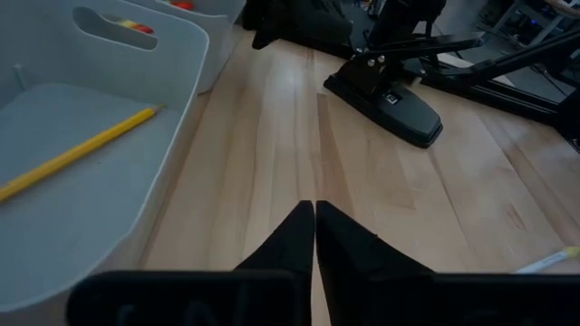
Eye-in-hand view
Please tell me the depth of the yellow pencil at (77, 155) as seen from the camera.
approx. 0.191 meters
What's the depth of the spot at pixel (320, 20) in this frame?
approx. 0.241 meters
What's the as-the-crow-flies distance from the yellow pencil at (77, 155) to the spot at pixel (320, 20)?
approx. 0.206 meters
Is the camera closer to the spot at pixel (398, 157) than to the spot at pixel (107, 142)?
no
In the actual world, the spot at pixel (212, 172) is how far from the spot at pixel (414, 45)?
approx. 0.248 meters
